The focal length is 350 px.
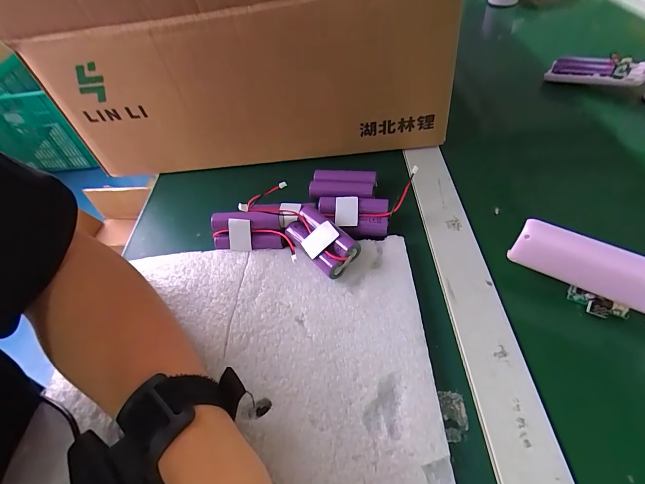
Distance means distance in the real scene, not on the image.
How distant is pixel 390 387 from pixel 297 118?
0.358 metres

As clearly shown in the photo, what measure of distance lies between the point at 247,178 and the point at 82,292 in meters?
0.233

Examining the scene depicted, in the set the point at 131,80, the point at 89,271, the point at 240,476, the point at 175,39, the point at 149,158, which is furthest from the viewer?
the point at 149,158

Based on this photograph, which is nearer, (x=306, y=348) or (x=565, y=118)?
(x=306, y=348)

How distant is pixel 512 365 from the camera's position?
239 mm

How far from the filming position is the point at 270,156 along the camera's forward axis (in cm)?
41.1

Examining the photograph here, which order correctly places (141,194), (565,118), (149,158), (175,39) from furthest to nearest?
(141,194), (565,118), (149,158), (175,39)

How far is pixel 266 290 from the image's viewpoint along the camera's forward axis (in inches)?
11.39

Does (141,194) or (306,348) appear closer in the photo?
(306,348)

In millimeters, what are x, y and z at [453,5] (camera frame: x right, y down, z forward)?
(118, -214, 314)

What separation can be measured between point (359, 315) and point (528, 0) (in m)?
0.755

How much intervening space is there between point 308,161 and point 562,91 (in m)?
0.377

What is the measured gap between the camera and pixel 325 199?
0.338m

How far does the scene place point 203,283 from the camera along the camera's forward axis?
0.300 metres

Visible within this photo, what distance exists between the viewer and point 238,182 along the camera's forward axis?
1.401 ft

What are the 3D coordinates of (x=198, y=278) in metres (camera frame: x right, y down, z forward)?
(-0.108, 0.032, 0.304)

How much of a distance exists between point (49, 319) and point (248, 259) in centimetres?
14.4

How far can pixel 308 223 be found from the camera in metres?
0.310

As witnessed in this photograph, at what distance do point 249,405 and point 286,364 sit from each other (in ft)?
0.117

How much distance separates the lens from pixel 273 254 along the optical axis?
0.315 meters

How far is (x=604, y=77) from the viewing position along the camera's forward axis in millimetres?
437

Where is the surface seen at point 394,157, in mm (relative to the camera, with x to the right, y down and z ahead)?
(84, -99, 406)

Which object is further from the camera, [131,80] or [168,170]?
[168,170]
